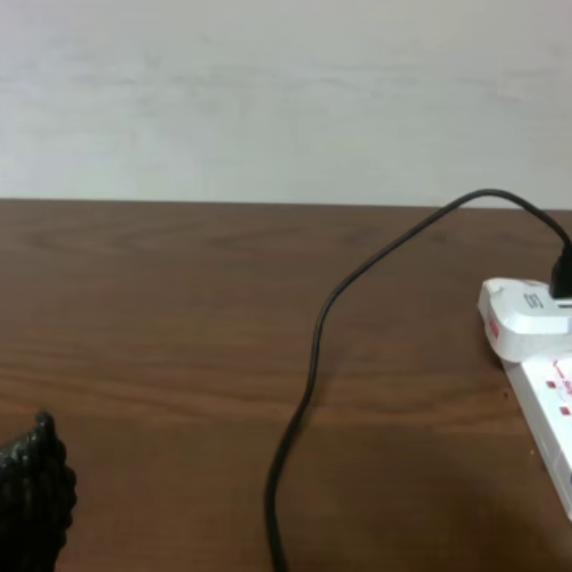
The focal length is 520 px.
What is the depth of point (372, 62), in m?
0.54
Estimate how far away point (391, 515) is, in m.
0.27
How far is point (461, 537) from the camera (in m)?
0.26
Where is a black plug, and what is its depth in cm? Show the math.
Pixel: (564, 285)
Endpoints: (564, 248), (564, 297)
Size in the image = 297 − 248 = 49 px
Physical size ≈ 3.3 cm
Depth = focal length × physical size ÷ size in the image = 520 × 3.3 ÷ 49 = 35.0 cm
